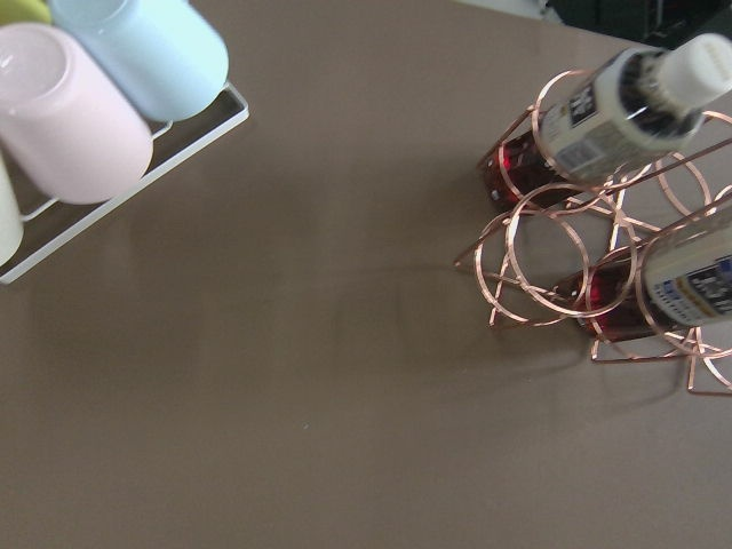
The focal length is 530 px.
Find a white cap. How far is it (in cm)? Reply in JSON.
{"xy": [694, 73], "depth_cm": 29.6}
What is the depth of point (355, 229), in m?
0.459
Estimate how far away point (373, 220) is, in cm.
46.4
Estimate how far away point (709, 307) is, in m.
0.320
